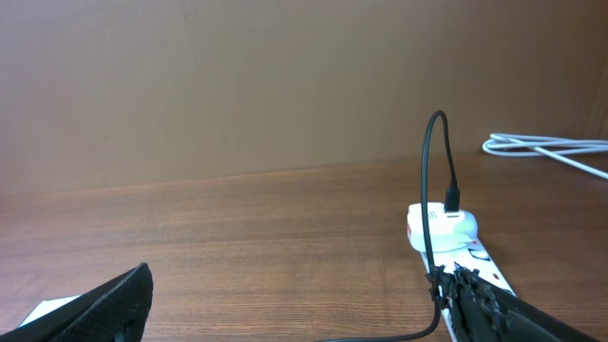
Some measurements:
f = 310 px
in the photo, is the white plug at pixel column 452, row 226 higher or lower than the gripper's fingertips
Higher
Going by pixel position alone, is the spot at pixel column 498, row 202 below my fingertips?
No
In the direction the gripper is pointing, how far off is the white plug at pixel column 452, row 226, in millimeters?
198 millimeters
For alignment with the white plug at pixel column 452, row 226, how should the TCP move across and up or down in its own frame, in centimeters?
Right: 15.8 centimeters; down: 11.6 centimeters
